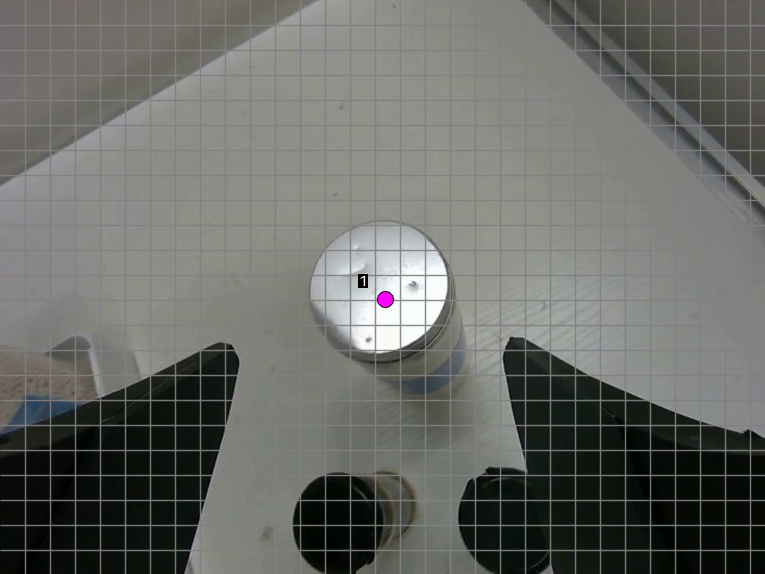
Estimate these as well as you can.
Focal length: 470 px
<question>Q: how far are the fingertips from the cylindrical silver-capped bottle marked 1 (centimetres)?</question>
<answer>About 3.8 cm straight-line.</answer>
